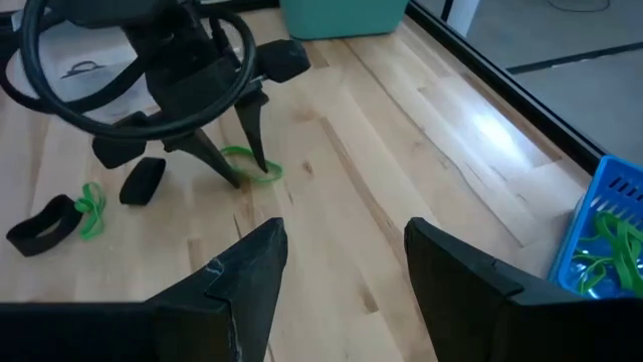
viewer distance to the spot at pixel 317,343	23.5 cm
viewer distance to the spot at pixel 540,79	185.0 cm
viewer distance to the spot at pixel 526,219	30.3 cm
viewer distance to the spot at pixel 558,52	203.8 cm
viewer distance to the spot at pixel 527,47	206.8 cm
